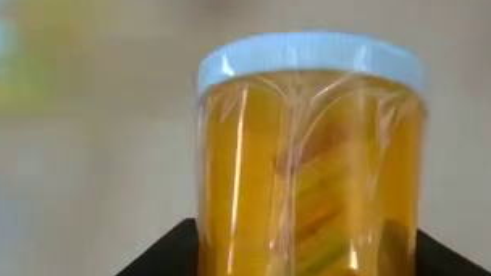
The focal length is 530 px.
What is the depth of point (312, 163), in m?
0.081
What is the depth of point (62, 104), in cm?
30.4
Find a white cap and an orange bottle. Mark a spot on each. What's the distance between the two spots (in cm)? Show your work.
White cap: at (291, 50), depth ≈ 8.6 cm
Orange bottle: at (312, 107), depth ≈ 8.3 cm
Gap in the image plane ≈ 1.0 cm
Depth gap = 8.6 - 8.3 = 0.3 cm
Distance = √(gap in the image plane² + depth gap²) = √(1.0² + 0.3²) = 1.0 cm
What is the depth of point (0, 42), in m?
0.326
